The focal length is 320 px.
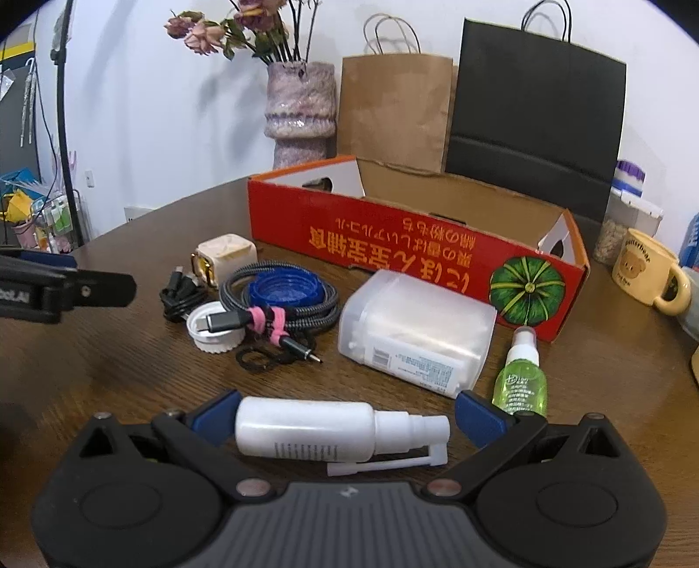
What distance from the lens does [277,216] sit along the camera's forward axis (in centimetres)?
31.5

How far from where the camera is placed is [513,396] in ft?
0.49

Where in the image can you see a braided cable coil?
(330, 309)

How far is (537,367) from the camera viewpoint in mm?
167

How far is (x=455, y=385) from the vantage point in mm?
167

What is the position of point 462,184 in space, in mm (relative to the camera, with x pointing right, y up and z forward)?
(157, 185, 409)

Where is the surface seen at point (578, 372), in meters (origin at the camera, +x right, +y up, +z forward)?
(0.175, -0.043, 0.202)

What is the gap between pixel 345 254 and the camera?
0.967ft

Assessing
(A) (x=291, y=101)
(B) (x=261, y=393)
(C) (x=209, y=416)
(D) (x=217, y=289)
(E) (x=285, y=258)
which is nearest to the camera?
(C) (x=209, y=416)

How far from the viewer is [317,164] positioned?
402 mm

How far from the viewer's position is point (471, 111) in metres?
0.37

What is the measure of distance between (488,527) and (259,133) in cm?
80.3

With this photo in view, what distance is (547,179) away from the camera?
0.37 meters

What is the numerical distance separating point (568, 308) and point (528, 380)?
0.308 ft

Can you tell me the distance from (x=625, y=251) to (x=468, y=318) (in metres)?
0.35

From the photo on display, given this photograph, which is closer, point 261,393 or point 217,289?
point 261,393

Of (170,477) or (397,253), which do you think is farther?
(397,253)

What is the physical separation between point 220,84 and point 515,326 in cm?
84.1
